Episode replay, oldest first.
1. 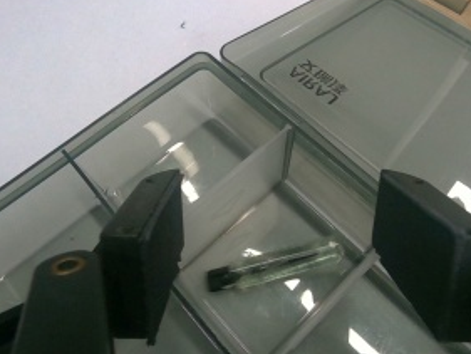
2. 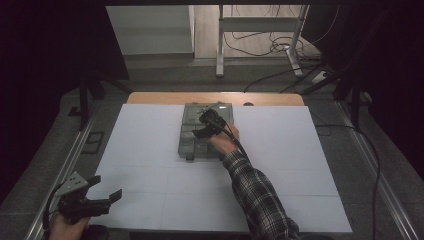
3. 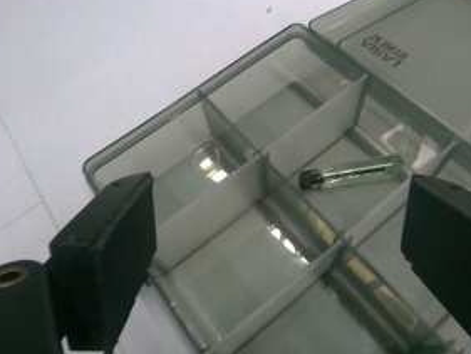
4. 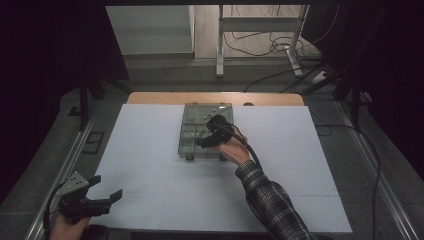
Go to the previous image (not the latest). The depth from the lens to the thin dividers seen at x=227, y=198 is 161 millimetres.
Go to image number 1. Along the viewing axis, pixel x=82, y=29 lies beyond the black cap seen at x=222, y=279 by 69 millimetres.
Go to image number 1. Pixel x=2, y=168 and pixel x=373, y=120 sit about 176 millimetres from each other.
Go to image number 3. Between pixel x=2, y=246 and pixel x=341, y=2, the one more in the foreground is pixel x=2, y=246.
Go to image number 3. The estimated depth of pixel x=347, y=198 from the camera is 183 millimetres.
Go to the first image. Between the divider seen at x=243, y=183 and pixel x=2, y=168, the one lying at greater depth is pixel x=2, y=168.
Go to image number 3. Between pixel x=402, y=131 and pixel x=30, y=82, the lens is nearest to pixel x=402, y=131.
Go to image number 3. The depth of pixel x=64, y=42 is 264 millimetres.
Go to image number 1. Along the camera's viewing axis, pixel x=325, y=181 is 160 millimetres out.
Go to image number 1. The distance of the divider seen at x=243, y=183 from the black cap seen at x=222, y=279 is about 40 millimetres.
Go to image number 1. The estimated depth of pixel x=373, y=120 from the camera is 172 millimetres.
